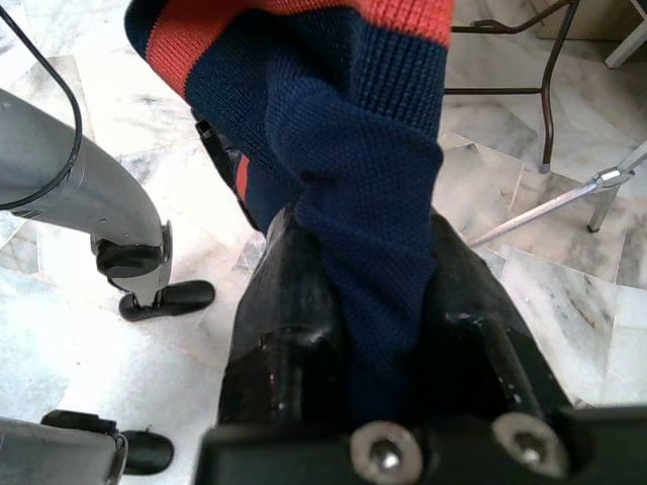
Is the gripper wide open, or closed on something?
Closed on some fabric
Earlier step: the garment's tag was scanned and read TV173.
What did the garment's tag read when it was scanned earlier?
TV173
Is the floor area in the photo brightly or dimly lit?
The floor is brightly lit, looking almost white in places.
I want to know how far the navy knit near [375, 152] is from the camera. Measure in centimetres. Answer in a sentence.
From the viewpoint of this photo, the navy knit near [375, 152] is 5.8cm away.
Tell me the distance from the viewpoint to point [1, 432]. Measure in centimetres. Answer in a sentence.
Measured from the camera, point [1, 432] is 29.6cm away.
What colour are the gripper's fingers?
The gripper's fingers are black.
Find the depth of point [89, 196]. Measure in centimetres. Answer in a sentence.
The z-distance from the camera to point [89, 196] is 38.3cm.
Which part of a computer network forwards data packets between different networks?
A router
